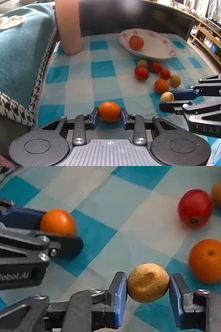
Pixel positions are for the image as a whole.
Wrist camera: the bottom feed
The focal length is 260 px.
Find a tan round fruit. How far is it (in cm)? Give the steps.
Location: (148, 282)
Edges: (148, 263), (148, 302)
Size in pixels = 302 - 263 = 39 px
True size ≈ 2.2 cm
Depth = focal length * true size / size in pixels = 260 * 2.2 / 39 = 14.7 cm
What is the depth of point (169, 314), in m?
0.180
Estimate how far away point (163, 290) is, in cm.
13.6
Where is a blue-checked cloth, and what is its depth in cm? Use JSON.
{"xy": [111, 166], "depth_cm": 29.4}
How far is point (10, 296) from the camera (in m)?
0.199
